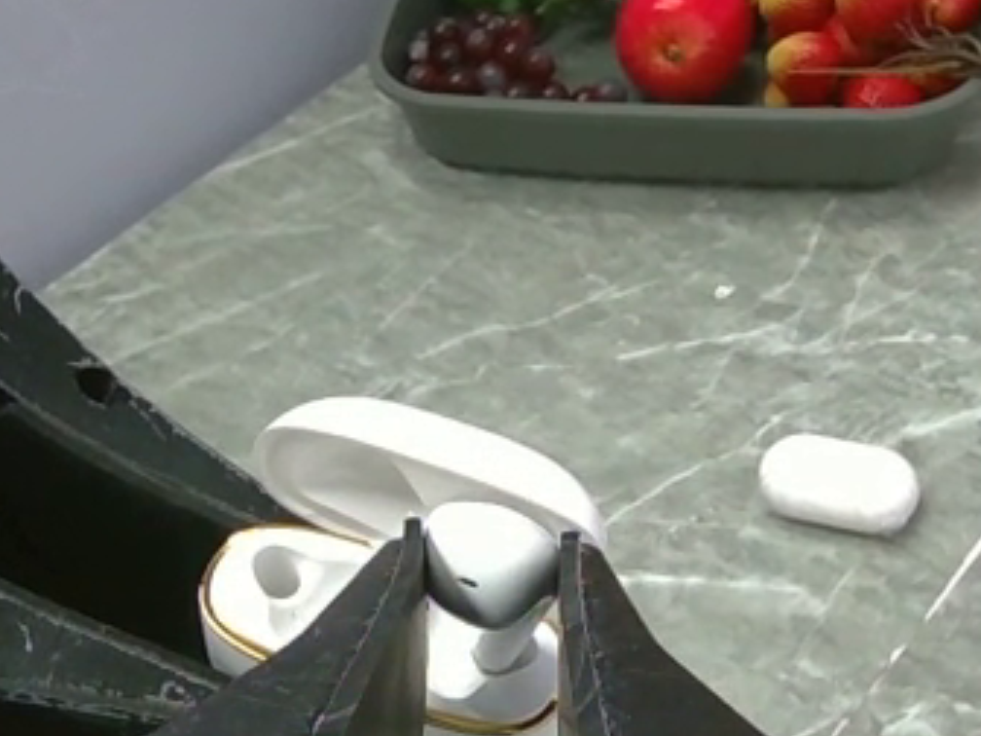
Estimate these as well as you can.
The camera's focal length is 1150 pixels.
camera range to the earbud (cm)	13.8
